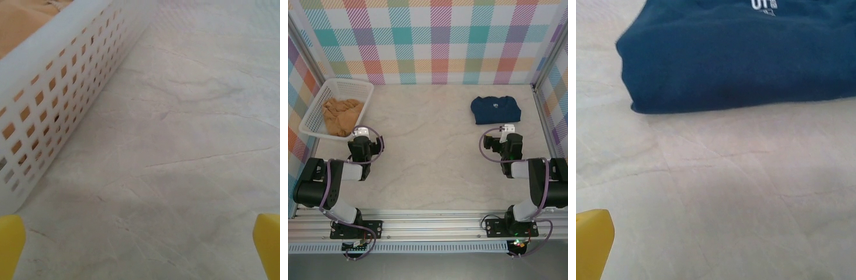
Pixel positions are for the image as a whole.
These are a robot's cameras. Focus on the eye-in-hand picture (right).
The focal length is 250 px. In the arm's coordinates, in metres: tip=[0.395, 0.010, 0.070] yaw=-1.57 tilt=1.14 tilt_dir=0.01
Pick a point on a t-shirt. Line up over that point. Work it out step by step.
T-shirt: at (776, 48)
Spot straight below the gripper: (741, 257)
Error right in the picture ≈ 0.028 m
Error up in the picture ≈ 0.123 m
Picture right, in the arm's axes = (cos(yaw), sin(yaw)) = (cos(-1.57), sin(-1.57)) = (0.001, -1.000)
Picture up, in the arm's axes = (-sin(yaw), cos(yaw)) = (1.000, 0.001)
Move = error right × picture right + error up × picture up = 0.028 × (0.001, -1.000) + 0.123 × (1.000, 0.001) = (0.123, -0.028) m
Goal = tip + move = (0.395, 0.010) + (0.123, -0.028) = (0.518, -0.018) m
Length of the move = √(0.123² + (-0.028)²) = 0.126 m
Lined up before moving (within 0.02 m)? 0.126 ≥ 0.02, so no
